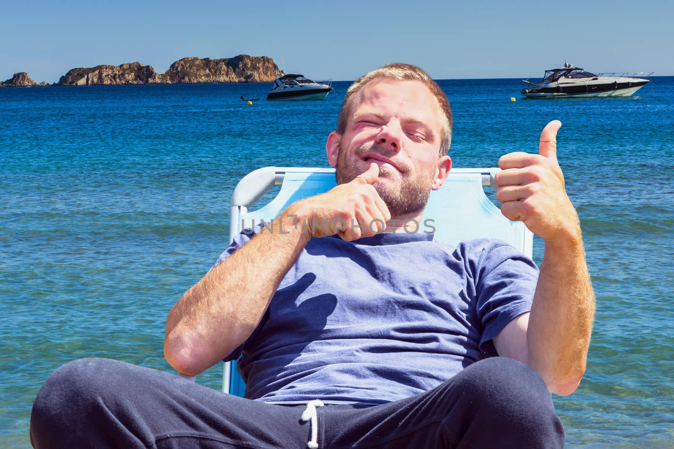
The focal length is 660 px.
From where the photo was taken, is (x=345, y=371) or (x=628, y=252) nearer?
(x=345, y=371)

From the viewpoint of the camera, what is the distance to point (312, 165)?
1669 centimetres

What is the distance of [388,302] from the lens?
218 centimetres

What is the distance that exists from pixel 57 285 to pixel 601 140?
66.6ft

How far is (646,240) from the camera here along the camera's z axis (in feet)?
25.5

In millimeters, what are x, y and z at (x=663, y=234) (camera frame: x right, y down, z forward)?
(4029, 120, 8094)

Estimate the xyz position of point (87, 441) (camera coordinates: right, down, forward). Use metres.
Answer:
(-0.56, 0.49, 1.47)

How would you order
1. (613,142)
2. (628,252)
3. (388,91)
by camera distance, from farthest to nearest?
(613,142), (628,252), (388,91)

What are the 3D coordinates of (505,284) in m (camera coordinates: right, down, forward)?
(0.56, 0.20, 2.19)

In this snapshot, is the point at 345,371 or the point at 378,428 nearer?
the point at 378,428

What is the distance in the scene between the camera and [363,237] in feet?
7.56

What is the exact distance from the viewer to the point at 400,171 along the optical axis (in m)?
2.51

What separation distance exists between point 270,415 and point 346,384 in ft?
0.94

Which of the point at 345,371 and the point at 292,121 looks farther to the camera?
the point at 292,121

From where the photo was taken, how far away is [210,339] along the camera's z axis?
2.00 m

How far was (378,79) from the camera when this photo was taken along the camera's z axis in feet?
8.96

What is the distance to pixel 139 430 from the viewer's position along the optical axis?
151 cm

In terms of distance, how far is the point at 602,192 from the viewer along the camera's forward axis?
1135cm

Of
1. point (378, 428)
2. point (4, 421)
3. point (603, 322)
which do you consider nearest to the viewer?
point (378, 428)

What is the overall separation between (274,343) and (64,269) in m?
5.51

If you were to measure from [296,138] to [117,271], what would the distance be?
20.1 meters

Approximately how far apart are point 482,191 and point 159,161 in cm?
1589

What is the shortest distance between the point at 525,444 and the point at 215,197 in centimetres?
1065
